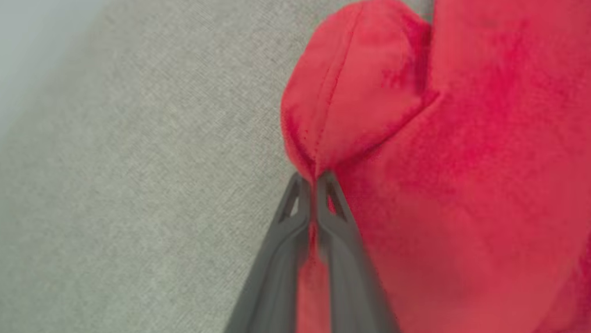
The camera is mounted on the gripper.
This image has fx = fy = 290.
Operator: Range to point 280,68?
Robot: 19 cm, roughly.
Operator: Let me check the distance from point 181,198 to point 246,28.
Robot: It comes to 12 cm.
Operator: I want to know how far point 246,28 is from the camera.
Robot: Approximately 20 cm.
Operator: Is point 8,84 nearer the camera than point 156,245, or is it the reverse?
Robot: Point 156,245 is in front.
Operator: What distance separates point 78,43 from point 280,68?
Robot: My estimate is 19 cm.
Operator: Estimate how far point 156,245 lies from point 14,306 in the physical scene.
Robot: ~14 cm
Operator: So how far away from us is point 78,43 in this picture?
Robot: Point 78,43 sits about 25 cm away.
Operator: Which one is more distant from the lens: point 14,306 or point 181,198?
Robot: Farther: point 14,306
